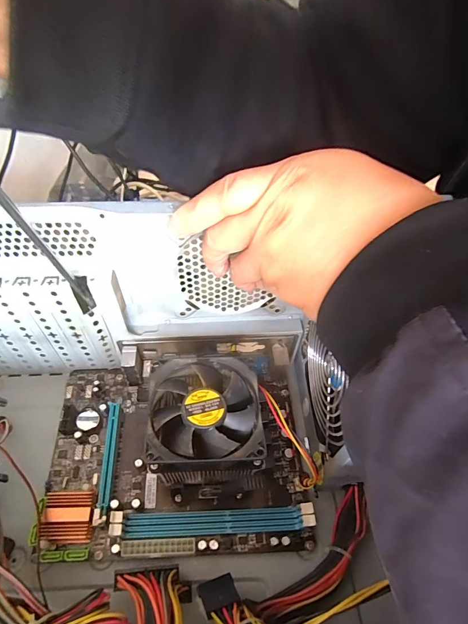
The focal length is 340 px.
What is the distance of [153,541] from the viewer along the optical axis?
0.22 m

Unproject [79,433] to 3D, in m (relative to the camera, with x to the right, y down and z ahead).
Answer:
(-0.130, 0.103, 0.266)

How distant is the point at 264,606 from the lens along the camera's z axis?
0.19m

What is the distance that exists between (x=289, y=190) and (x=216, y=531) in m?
0.23

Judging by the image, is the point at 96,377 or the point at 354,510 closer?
the point at 354,510

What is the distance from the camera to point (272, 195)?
7.32 inches

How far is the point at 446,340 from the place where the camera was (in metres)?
0.10

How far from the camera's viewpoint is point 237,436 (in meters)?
0.23

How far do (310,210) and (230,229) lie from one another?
48 millimetres

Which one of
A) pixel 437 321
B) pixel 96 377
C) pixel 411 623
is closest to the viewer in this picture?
pixel 411 623

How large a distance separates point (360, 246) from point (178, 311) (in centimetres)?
17.2

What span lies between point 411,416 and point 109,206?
0.653ft

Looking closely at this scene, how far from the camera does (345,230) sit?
0.17 metres

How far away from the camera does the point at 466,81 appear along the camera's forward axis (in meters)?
0.20

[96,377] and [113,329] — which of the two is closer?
[113,329]

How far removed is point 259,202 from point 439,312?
0.11m

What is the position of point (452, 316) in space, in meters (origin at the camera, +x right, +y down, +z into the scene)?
(0.061, 0.003, 0.102)

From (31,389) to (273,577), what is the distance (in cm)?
27.2

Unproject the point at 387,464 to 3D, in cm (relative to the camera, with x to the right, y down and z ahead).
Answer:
(4.3, 4.3, 9.1)

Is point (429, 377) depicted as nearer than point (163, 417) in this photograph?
Yes

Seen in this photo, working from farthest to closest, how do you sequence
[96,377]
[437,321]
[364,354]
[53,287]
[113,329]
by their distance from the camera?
1. [96,377]
2. [113,329]
3. [53,287]
4. [364,354]
5. [437,321]

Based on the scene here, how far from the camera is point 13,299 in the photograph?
0.829 ft

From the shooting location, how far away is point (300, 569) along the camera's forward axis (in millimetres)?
222
